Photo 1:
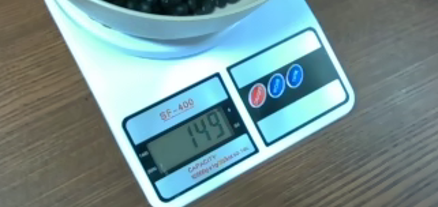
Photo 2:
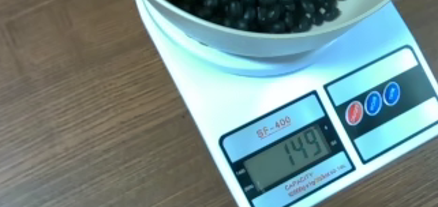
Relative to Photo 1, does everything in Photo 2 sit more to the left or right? Right.
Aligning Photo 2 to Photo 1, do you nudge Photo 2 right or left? Left.
